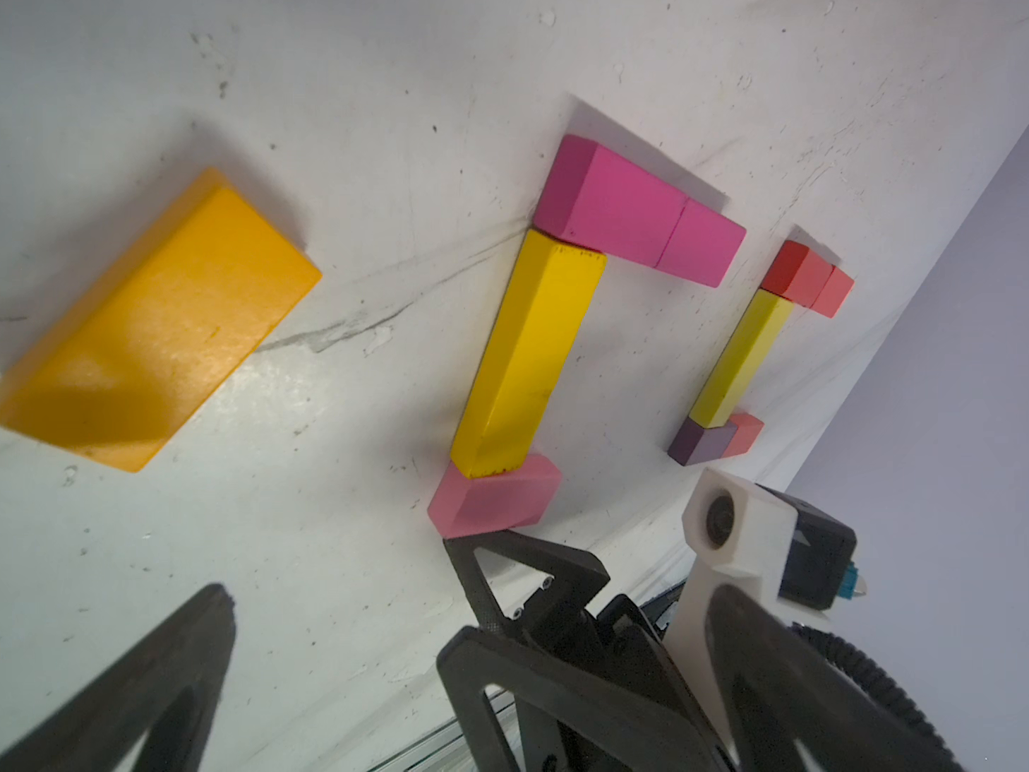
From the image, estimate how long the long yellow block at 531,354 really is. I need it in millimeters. That's around 90 millimeters.
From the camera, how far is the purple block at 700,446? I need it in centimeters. Estimated at 31.8 centimeters.
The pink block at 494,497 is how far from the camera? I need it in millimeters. I'd say 197 millimeters.
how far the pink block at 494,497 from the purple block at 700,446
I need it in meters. Approximately 0.187 meters.
